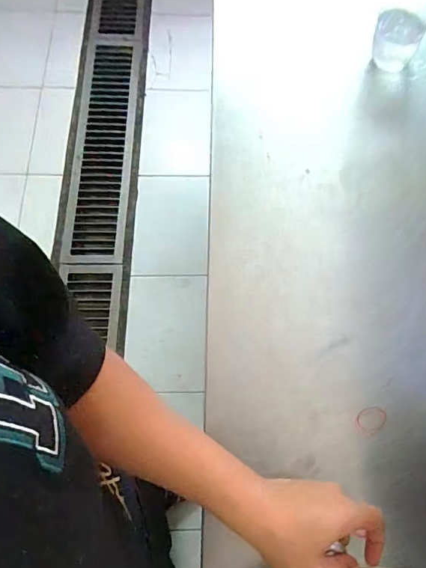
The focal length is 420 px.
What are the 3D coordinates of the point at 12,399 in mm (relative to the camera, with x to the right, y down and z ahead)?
(-87, 52, 194)

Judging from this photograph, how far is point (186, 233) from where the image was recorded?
1553 millimetres

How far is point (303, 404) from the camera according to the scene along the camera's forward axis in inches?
18.34

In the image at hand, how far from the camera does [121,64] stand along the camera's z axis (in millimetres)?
1667

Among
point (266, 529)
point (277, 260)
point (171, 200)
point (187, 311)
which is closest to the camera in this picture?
point (266, 529)

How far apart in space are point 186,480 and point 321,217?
377 mm

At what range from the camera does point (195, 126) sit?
1634mm

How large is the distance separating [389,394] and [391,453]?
0.068 metres

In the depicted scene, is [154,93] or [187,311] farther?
[154,93]

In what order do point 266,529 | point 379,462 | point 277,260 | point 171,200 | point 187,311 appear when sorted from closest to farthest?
point 266,529 < point 379,462 < point 277,260 < point 187,311 < point 171,200

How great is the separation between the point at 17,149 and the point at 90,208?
0.396 m

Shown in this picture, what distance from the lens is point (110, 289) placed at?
4.709ft

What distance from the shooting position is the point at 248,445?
0.452 metres

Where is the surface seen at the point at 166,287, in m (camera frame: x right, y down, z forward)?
(-0.146, 0.018, 1.404)

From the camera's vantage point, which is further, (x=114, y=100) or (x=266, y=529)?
(x=114, y=100)

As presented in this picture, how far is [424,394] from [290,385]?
0.160 m

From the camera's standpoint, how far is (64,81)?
1.633 meters

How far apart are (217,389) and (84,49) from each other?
5.194ft

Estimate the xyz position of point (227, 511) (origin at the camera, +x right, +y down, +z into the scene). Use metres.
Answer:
(0.011, 0.181, 0.316)

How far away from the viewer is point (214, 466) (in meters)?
0.325

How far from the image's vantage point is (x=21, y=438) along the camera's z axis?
185mm

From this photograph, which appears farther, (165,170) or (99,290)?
(165,170)

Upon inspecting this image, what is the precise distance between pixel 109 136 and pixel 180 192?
32.2cm
